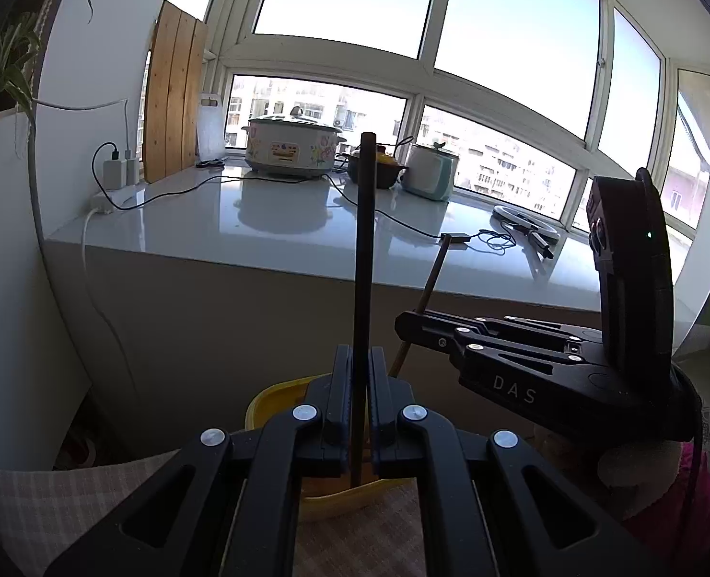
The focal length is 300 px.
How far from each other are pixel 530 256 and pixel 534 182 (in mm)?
742

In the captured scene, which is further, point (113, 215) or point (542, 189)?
point (542, 189)

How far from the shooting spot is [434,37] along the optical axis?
2.393ft

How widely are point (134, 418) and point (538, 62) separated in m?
1.76

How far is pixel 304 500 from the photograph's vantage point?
160 millimetres

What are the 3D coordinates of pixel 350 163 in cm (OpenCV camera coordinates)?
(-1.3, -36.5, 81.2)

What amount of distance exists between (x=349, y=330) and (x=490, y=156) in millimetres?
1032

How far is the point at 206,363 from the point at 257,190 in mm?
373

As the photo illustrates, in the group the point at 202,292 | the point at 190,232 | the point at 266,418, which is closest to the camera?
the point at 266,418

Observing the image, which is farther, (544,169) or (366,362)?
(544,169)

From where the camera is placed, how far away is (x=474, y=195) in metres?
1.07

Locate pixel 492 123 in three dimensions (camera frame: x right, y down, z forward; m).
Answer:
(0.529, -0.630, 0.918)

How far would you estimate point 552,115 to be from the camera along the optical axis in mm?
910

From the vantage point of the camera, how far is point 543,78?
818 mm

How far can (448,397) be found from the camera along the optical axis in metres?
0.45

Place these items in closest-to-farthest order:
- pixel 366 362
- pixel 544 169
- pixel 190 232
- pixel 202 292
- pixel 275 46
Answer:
pixel 366 362
pixel 202 292
pixel 190 232
pixel 275 46
pixel 544 169

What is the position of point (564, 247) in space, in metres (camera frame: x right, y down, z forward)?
(0.700, -0.133, 0.804)

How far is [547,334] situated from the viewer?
0.15 metres

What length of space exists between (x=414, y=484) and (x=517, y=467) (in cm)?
31.3

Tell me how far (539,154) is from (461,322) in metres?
1.27

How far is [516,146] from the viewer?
991 millimetres

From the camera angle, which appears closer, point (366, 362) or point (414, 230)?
point (366, 362)

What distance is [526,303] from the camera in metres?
0.38
